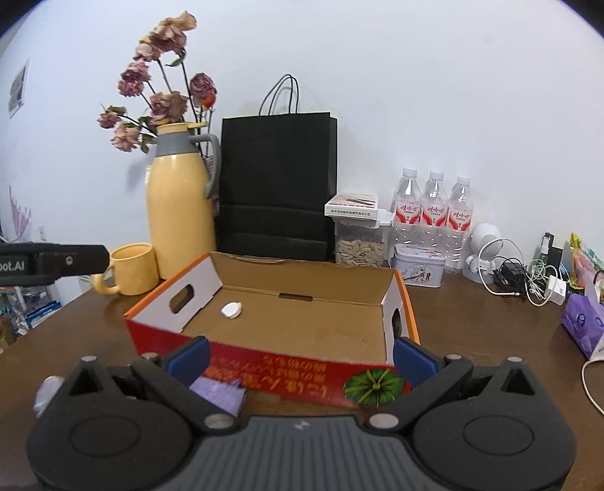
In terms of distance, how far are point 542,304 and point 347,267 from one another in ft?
1.486

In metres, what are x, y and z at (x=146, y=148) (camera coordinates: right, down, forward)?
(-0.367, -0.291, 0.539)

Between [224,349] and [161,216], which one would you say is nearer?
[224,349]

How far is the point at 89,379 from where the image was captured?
0.066m

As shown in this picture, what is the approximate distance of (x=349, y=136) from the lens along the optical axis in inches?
23.01

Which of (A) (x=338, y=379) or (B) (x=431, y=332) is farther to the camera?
(B) (x=431, y=332)

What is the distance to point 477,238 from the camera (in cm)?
53.8

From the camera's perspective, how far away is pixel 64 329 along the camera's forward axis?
1.145 ft

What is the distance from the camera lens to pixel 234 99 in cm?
60.8

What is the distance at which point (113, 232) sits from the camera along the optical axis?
893 mm

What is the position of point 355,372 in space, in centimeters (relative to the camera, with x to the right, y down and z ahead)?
(4.7, 8.9, 23.7)

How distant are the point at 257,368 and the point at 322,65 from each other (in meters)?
0.641

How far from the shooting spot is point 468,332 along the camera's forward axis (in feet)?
1.264

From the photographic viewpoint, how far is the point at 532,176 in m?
0.484

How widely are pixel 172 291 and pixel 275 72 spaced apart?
1.840 ft

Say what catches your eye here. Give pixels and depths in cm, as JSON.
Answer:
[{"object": "box", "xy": [400, 298], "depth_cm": 36.1}, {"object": "mug", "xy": [130, 269], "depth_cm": 45.2}]

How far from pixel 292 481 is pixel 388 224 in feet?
1.674

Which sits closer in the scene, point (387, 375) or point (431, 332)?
point (387, 375)
